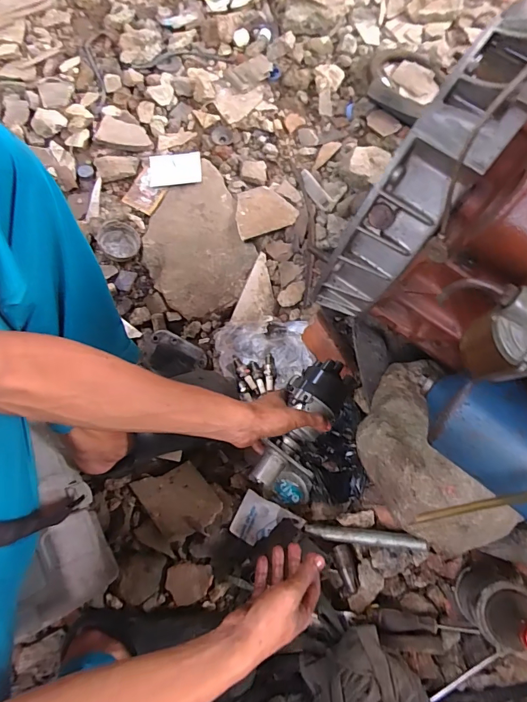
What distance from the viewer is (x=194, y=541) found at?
0.634m

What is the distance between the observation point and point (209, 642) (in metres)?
0.395

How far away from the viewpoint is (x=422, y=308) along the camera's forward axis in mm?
487

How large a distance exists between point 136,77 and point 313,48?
1.305 ft

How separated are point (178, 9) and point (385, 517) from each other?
1186 mm

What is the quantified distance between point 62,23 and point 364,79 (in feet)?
2.353

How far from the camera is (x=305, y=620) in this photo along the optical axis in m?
0.440

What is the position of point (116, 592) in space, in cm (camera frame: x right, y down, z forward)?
(-22.7, 37.3, 62.7)

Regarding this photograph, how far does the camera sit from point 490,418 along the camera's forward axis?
1.260 feet

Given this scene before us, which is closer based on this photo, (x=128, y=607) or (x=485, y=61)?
(x=485, y=61)

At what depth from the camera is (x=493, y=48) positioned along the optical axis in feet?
1.192

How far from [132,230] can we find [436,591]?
81.5 cm

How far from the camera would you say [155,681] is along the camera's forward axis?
14.03 inches

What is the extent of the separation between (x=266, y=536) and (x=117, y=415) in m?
0.347

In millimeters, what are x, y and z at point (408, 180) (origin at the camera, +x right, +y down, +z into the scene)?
(135, -159, 379)

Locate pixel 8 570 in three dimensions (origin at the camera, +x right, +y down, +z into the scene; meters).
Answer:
(-0.271, 0.233, 0.432)

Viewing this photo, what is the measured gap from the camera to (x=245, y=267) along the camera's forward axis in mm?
775

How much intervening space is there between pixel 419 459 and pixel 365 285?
0.704ft

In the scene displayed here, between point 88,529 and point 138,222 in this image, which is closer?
point 88,529

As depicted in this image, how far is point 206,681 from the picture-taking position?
366 mm

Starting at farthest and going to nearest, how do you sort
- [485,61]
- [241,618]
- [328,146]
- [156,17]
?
[156,17]
[328,146]
[241,618]
[485,61]

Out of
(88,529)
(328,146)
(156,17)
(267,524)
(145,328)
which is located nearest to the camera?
(88,529)

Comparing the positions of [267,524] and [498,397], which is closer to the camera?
[498,397]
